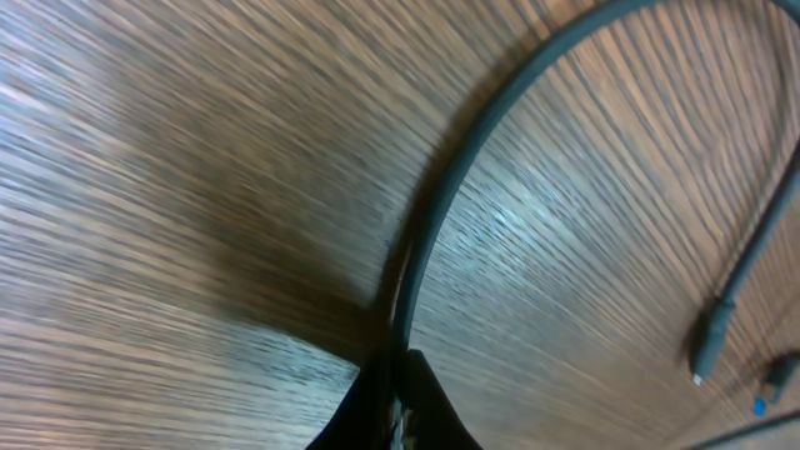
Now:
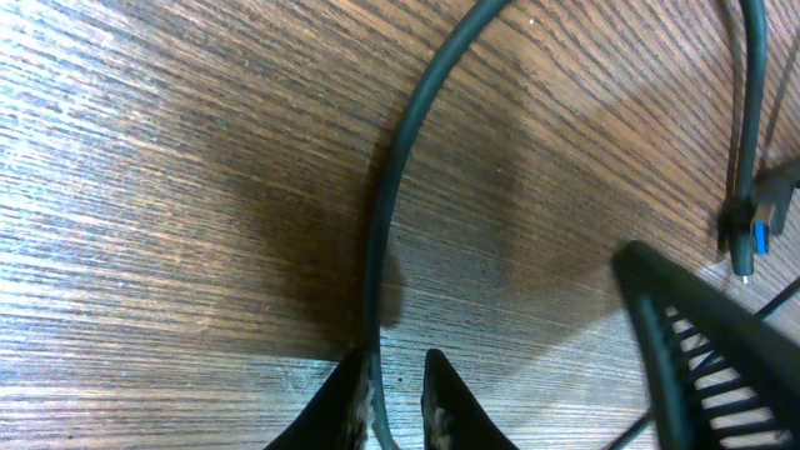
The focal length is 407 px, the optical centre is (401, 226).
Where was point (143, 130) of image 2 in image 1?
[527, 274]
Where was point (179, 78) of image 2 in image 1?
[558, 250]
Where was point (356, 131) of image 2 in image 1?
[611, 282]
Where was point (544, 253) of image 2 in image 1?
[656, 360]
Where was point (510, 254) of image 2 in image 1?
[640, 359]
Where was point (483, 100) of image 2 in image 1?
[675, 270]
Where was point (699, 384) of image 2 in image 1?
out of view
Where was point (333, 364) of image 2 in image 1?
on the gripper
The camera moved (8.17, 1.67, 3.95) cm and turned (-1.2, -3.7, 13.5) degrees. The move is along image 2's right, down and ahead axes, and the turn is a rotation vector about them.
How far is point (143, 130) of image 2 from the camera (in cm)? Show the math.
Match in image 1: (527, 274)
Lens distortion: small
Corrected for the turn = (527, 274) rotated by (1.2, 3.7, -13.5) degrees = (563, 232)
Disparity in x = 563 - 143 = 420 px
Pixels from centre = 563 - 401 = 162 px
Depth = (focal length * move right - pixels from centre * move ahead) / disparity = (407 * 8.17 - 162 * 3.95) / 420 = (3325.19 - 639.9) / 420 = 2685.29 / 420 = 6.4 cm
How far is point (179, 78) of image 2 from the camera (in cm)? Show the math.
Match in image 1: (558, 250)
Lens distortion: small
Corrected for the turn = (558, 250) rotated by (1.2, 3.7, -13.5) degrees = (589, 201)
Disparity in x = 589 - 179 = 410 px
Pixels from centre = 589 - 401 = 188 px
Depth = (focal length * move right - pixels from centre * move ahead) / disparity = (407 * 8.17 - 188 * 3.95) / 410 = (3325.19 - 742.6) / 410 = 2582.59 / 410 = 6.3 cm
